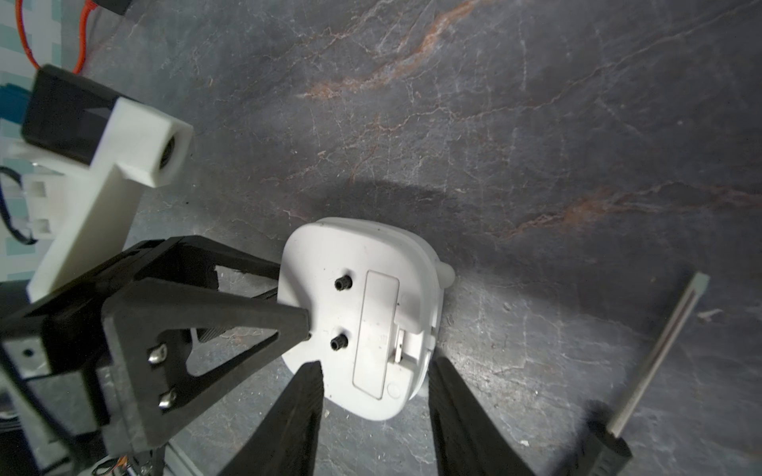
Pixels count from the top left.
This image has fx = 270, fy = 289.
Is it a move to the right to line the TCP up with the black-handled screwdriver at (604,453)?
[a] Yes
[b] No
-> [a]
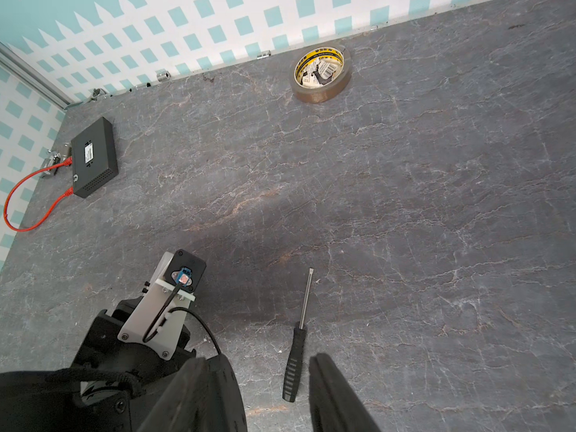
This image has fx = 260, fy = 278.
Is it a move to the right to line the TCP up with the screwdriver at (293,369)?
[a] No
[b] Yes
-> [b]
